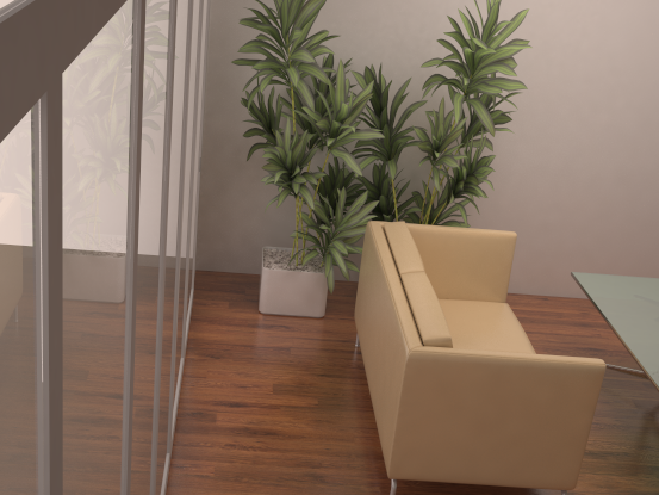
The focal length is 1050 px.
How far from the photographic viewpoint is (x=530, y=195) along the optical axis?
7.28 m

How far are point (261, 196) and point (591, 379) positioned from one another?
3179 mm

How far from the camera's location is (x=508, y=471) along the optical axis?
468 cm

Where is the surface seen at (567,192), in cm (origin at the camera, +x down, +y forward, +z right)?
(-36, 730, 160)

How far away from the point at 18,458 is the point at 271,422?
4319 mm

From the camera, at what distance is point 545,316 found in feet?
23.5

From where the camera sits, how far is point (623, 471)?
208 inches

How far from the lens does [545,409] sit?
4587 millimetres

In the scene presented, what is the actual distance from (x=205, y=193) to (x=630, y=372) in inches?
116

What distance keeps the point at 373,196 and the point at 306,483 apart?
7.97 ft

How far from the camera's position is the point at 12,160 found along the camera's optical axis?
3.25ft

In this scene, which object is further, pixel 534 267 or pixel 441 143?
pixel 534 267

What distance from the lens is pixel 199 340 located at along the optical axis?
20.4 feet

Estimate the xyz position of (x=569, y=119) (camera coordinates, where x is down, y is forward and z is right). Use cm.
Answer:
(-82, 713, 156)

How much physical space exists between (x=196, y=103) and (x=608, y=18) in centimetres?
302

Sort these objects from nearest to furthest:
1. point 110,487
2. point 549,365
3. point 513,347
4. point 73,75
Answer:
point 73,75
point 110,487
point 549,365
point 513,347

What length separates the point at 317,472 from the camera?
4951mm

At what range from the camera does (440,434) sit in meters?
4.60

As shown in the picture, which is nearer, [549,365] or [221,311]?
[549,365]

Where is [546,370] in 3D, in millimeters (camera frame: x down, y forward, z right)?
(526, 4529, 922)

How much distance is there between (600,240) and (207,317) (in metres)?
2.80

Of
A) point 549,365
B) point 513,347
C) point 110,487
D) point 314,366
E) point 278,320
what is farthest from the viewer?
point 278,320

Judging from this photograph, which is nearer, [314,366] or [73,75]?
[73,75]
